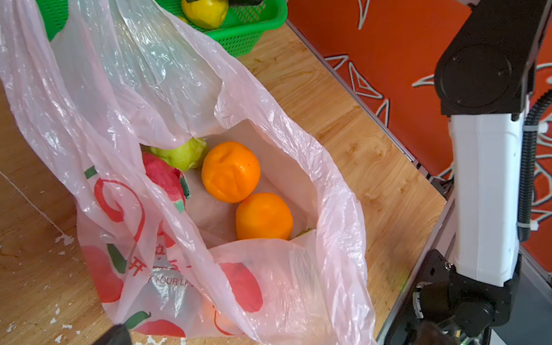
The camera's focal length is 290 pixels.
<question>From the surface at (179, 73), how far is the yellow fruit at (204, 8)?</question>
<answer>19.9 centimetres</answer>
